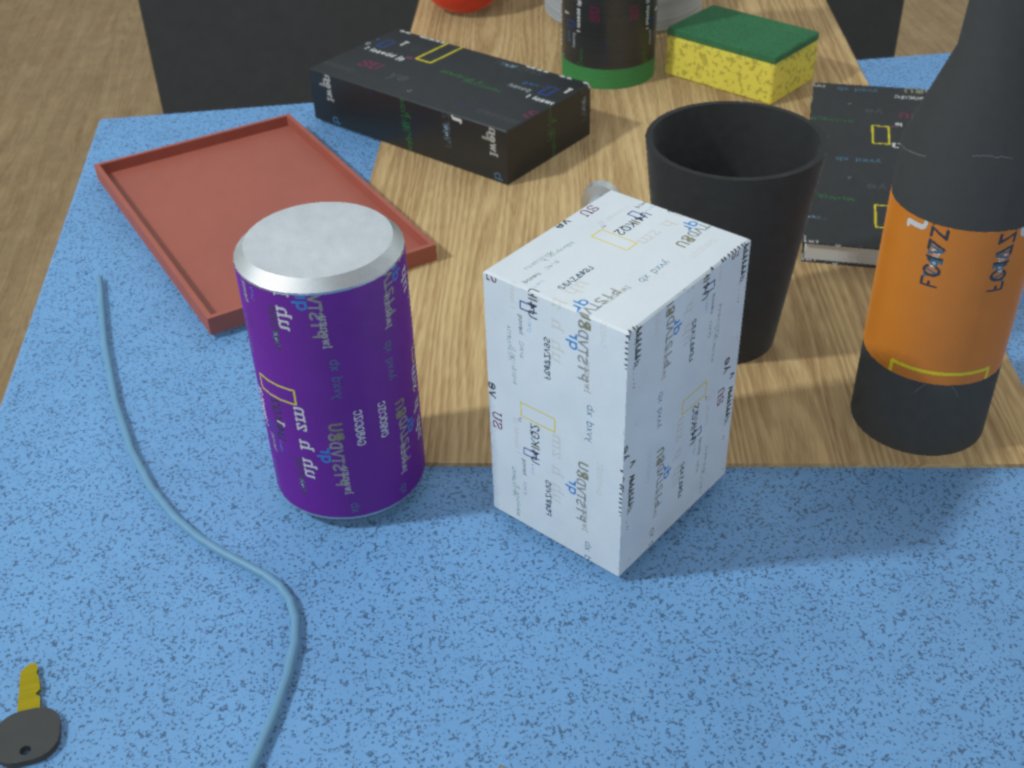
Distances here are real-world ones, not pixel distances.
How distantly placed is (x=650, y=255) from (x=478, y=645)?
6.39 inches

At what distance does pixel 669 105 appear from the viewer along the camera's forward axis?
0.83m

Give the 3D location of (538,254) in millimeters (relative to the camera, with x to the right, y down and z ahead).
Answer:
(10, -49, 444)

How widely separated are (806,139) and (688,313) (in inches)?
6.71

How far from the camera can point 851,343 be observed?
0.60 meters

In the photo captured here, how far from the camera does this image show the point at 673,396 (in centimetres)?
44.9

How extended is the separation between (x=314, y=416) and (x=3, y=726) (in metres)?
0.16

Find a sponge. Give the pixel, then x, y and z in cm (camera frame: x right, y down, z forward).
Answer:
(741, 53), at (16.0, -23.0, 82.1)

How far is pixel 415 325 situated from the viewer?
0.62 m

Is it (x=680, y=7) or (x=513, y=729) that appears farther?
(x=680, y=7)

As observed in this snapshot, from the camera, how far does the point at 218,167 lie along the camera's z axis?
76.7cm

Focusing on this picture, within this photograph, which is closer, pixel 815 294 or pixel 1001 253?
pixel 1001 253

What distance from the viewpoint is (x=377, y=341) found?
0.46 m

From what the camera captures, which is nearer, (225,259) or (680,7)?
(225,259)

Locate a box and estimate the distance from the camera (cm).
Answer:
(452, 104), 75.3 cm

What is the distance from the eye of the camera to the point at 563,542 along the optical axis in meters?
0.49

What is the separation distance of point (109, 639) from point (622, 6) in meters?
0.56

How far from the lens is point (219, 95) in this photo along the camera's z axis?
45.18 inches

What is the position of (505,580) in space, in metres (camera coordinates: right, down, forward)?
(-0.003, 0.080, 0.478)
